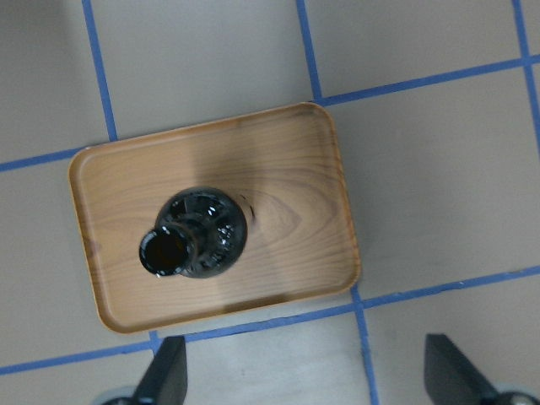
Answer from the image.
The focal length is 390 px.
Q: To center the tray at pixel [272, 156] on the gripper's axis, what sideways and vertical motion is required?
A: 0.5 in left, then 3.2 in up
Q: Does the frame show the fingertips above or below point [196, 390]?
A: Above
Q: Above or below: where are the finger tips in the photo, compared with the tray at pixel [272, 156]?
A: Below
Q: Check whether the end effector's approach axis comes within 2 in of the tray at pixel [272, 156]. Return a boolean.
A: False
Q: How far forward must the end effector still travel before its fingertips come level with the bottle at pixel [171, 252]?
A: About 3.0 in
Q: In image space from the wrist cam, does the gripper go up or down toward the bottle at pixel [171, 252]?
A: Up
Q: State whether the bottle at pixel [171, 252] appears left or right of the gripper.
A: Left
